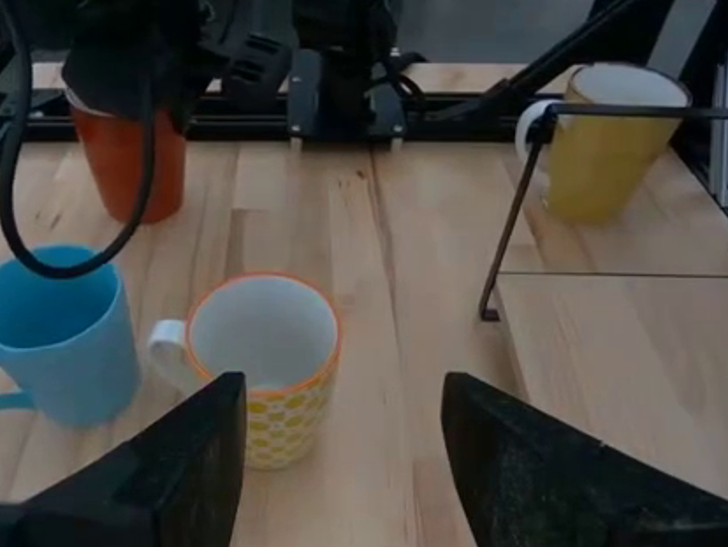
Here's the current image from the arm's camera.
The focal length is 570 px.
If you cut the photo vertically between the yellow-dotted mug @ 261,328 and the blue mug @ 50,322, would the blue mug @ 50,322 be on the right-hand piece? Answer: no
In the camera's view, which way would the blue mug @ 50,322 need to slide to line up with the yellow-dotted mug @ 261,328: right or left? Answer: right
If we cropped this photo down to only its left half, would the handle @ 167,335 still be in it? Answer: yes
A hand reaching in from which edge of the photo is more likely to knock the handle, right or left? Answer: left
